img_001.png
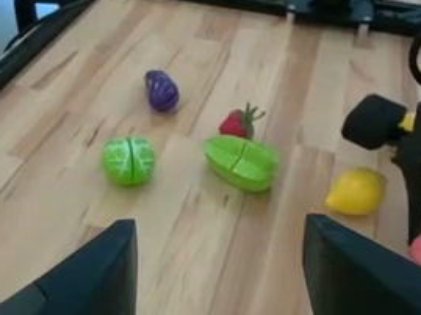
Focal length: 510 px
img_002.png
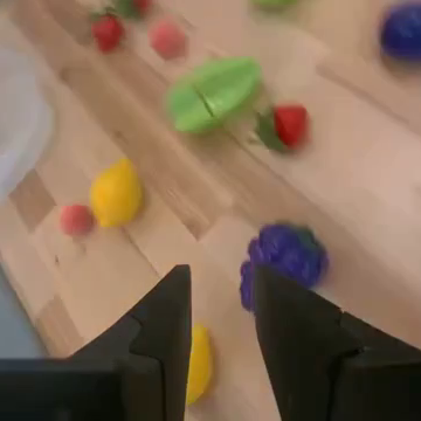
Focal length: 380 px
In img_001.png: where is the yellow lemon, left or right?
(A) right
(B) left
A
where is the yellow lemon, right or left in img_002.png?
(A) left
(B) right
A
